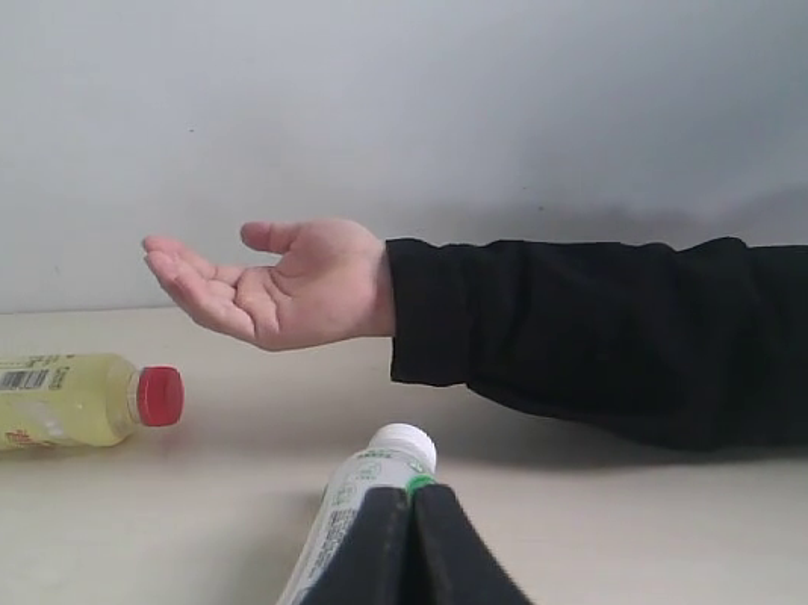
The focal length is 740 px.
### Someone wants to drag the yellow bottle to the red cap at x=162, y=386. Do they drag it right or left in the picture? Format: JSON
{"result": "right"}

### Compared with 2 cm, is the red cap at x=162, y=386 narrower? Format: JSON
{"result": false}

